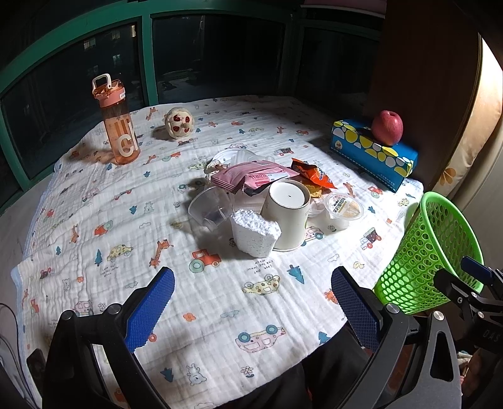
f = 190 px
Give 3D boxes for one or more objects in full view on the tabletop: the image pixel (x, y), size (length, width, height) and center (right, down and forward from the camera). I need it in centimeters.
1. white foam block: [256, 236], [5.8, 2.8, 6.1], [0.3, 4.4, 24.5] cm

